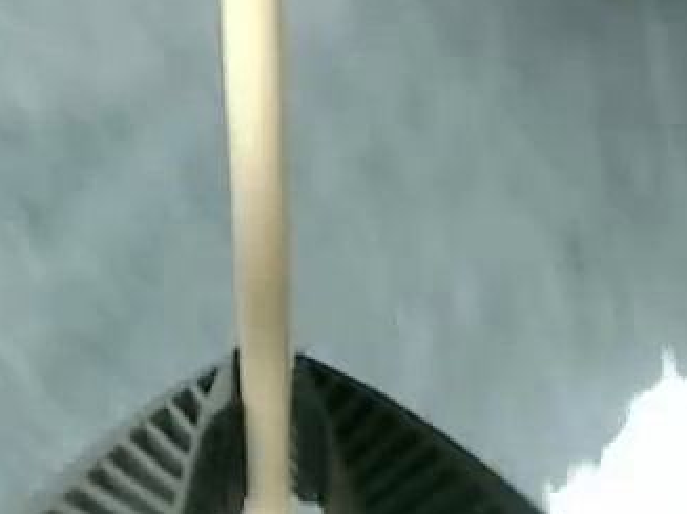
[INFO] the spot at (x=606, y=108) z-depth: 23 cm
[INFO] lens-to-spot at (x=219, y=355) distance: 28 cm
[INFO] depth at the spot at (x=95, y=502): 10 cm
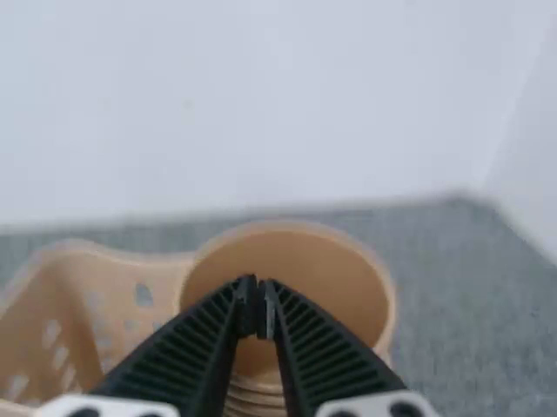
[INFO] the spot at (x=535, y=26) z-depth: 50 cm
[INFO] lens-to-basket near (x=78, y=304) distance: 19 cm
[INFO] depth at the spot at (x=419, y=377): 31 cm
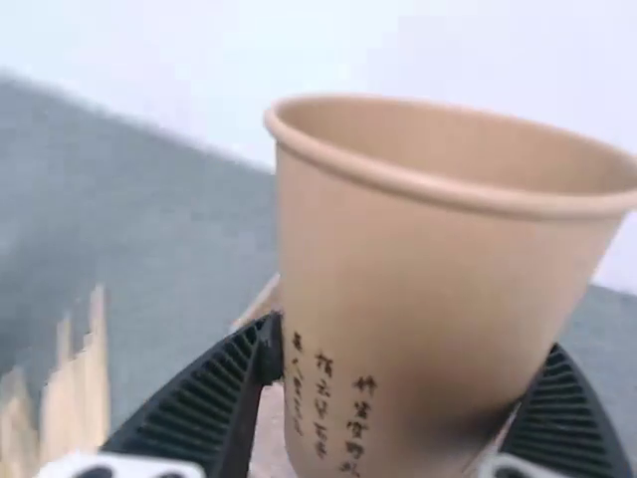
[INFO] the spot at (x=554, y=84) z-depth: 45 cm
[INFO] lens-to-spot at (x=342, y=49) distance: 46 cm
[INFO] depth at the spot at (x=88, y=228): 42 cm
